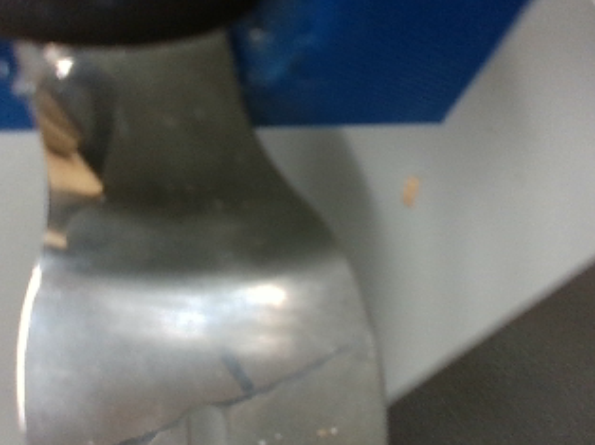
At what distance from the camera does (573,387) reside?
0.292 meters

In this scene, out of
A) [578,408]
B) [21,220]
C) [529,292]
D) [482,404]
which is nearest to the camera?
[21,220]

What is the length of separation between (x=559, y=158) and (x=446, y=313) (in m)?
0.043

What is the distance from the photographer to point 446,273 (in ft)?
0.425

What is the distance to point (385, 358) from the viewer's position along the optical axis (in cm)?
13.3

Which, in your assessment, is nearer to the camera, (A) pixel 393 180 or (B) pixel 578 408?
(A) pixel 393 180

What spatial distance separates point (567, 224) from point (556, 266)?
10 millimetres

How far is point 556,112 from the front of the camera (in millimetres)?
124

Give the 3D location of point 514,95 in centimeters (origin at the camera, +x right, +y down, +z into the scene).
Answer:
(4.5, -2.6, 12.1)

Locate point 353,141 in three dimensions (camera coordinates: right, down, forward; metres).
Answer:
(0.011, -0.016, 0.115)

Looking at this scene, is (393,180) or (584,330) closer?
(393,180)

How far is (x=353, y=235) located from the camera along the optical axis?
121 millimetres

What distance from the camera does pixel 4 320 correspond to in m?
0.107

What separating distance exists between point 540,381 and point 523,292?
19.5cm

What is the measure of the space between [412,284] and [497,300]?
0.023m

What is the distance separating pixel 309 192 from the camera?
116 millimetres

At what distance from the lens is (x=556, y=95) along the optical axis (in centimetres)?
12.3
